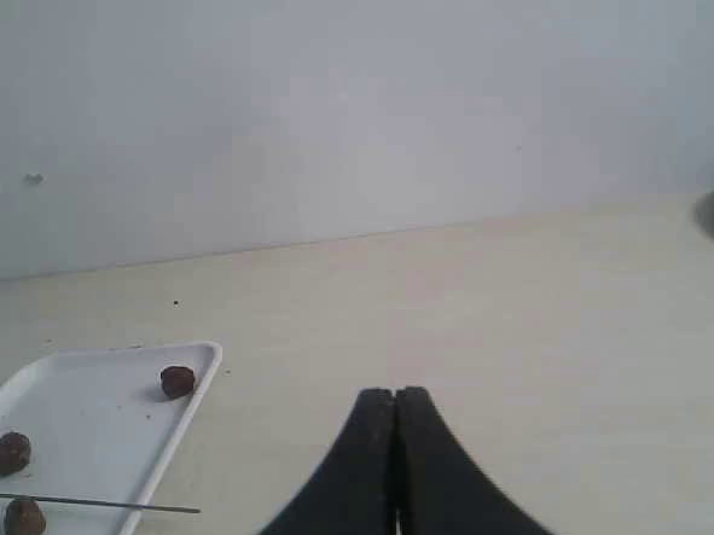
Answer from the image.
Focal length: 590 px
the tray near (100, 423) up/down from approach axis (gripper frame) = Down 19.6 centimetres
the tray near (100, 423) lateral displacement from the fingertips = Left 21.2 centimetres
